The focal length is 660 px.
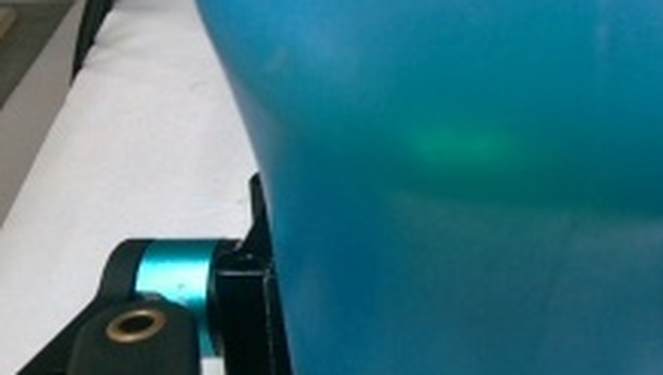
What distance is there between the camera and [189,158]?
278mm

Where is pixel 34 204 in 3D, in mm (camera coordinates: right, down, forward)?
(-114, 6, 269)

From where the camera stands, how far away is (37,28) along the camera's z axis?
5.917ft

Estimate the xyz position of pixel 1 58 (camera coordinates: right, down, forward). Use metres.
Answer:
(-0.815, -0.323, 1.713)

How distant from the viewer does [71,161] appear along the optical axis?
28.5 cm

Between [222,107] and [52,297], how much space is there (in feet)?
0.36

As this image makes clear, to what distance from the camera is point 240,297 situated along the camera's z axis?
3.13 inches

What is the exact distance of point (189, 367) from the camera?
6.4cm

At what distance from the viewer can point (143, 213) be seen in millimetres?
259

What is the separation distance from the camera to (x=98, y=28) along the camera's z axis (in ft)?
1.19

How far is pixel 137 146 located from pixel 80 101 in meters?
0.05

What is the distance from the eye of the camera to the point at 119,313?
73 millimetres

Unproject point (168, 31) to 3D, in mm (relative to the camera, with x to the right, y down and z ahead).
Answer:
(-85, -83, 354)

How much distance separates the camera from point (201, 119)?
296mm
